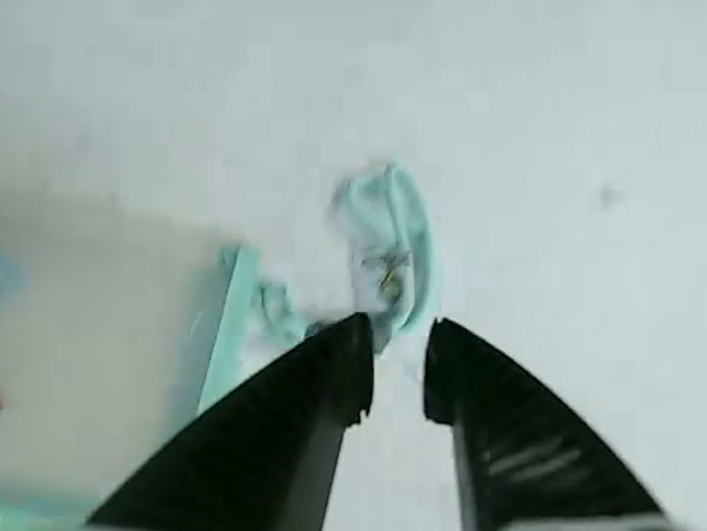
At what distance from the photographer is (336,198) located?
0.34 metres

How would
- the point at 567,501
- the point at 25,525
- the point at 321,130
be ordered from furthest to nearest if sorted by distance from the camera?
1. the point at 321,130
2. the point at 25,525
3. the point at 567,501

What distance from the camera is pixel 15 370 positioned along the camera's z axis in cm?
29.3

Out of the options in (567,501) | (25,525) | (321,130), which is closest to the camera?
(567,501)

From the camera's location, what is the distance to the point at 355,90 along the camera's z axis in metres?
0.35

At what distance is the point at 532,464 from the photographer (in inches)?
3.65

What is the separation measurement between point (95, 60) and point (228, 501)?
29.0cm

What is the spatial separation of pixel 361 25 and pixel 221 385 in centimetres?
19.8

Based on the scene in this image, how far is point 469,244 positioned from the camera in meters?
0.35

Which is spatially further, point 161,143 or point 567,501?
point 161,143

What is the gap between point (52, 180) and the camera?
31.2 centimetres

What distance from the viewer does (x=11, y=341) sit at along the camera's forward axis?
29.5 centimetres

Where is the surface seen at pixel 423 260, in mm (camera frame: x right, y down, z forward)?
(35, -2, 342)

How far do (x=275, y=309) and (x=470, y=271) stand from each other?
0.329 ft

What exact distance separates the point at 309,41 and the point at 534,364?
20.1 centimetres

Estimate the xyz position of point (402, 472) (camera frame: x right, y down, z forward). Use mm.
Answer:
(22, 94, 314)

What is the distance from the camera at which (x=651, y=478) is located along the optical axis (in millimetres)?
342

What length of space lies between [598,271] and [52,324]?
26.6cm

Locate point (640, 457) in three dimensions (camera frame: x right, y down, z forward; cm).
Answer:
(14.6, 9.7, 34.3)

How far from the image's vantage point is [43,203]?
309 mm

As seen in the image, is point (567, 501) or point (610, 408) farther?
point (610, 408)

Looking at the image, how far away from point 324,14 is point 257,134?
0.08 meters

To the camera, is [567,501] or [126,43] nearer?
[567,501]
